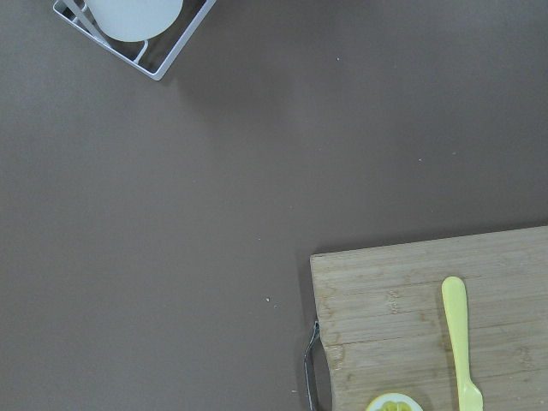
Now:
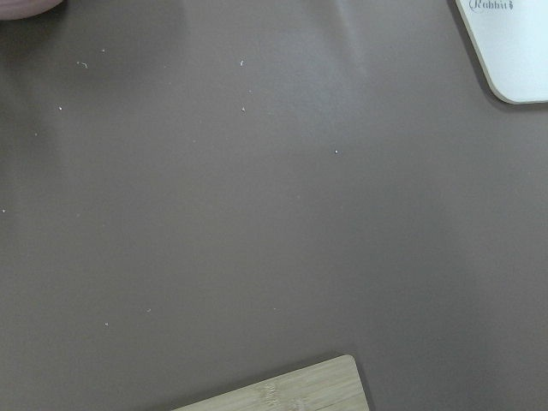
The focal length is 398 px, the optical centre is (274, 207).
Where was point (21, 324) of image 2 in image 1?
[356, 151]
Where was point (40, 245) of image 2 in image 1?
[367, 89]
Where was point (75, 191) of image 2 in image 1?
[393, 45]
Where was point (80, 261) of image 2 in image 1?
[398, 106]
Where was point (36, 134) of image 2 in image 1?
out of view
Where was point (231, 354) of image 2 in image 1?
[524, 198]
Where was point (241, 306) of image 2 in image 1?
[535, 160]
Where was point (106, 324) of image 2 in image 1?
[420, 159]
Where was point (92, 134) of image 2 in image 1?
out of view
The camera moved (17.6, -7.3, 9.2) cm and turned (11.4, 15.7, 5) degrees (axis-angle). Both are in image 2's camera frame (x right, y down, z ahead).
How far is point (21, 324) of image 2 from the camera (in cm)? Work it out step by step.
Match in image 1: (356, 151)
Lens distortion: small
Without the rotation = (356, 151) rotated by (-11.4, -15.7, -5) degrees = (244, 229)
Disparity in x = 244 - 21 = 223 px
Pixels from centre = 244 - 274 = -30 px
Depth = (focal length · move right - pixels from centre · move ahead) / disparity = (398 · 17.6 - (-30) · 9.2) / 223 = (7004.8 - (-276)) / 223 = 7280.8 / 223 = 32.6 cm
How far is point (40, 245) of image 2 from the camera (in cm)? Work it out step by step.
Match in image 1: (367, 89)
Lens distortion: small
Without the rotation = (367, 89) rotated by (-11.4, -15.7, -5) degrees = (248, 171)
Disparity in x = 248 - 40 = 208 px
Pixels from centre = 248 - 274 = -26 px
Depth = (focal length · move right - pixels from centre · move ahead) / disparity = (398 · 17.6 - (-26) · 9.2) / 208 = (7004.8 - (-239.2)) / 208 = 7244 / 208 = 34.8 cm
